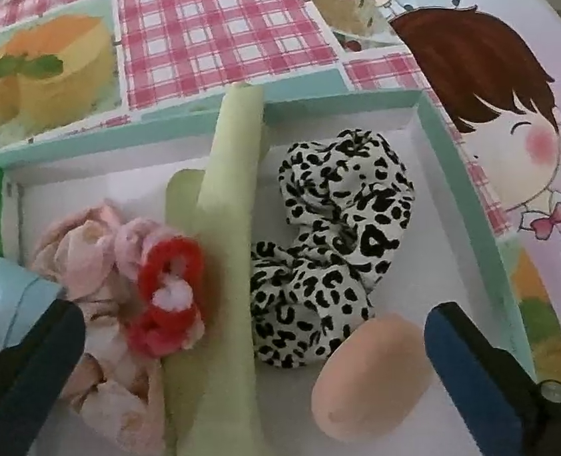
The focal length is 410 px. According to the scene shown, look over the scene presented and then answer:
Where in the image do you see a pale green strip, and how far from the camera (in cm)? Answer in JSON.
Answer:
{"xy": [226, 313], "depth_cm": 13.4}

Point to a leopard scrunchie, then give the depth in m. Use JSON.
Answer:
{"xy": [330, 239], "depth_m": 0.140}

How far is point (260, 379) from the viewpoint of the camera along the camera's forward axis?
15.2 centimetres

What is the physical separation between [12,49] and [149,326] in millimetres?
232

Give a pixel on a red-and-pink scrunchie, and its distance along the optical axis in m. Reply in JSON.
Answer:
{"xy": [168, 299], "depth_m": 0.118}

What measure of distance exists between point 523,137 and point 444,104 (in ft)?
0.163

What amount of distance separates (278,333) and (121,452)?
3.20 inches

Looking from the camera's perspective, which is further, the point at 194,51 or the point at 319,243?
the point at 194,51

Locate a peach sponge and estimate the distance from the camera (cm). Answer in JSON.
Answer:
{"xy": [370, 386], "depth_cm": 11.8}

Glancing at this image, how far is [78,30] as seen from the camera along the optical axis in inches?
8.82

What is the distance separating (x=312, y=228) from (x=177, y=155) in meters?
0.073

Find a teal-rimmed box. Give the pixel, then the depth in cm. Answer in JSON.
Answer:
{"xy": [466, 181], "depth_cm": 16.0}

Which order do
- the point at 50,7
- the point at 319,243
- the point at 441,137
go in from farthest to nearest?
the point at 50,7 > the point at 441,137 > the point at 319,243

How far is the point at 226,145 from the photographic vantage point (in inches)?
6.08

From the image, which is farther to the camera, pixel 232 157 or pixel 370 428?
pixel 232 157

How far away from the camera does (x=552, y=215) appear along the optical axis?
0.582 ft

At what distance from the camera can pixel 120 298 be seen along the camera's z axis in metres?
0.140

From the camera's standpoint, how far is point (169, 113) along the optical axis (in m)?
0.200

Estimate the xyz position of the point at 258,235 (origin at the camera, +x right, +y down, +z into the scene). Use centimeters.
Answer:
(-0.9, 0.3, 17.6)

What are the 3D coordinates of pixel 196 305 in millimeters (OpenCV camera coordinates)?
(-25, 24, 121)

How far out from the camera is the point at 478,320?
0.519 feet

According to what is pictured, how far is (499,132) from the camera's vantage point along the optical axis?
0.198 m
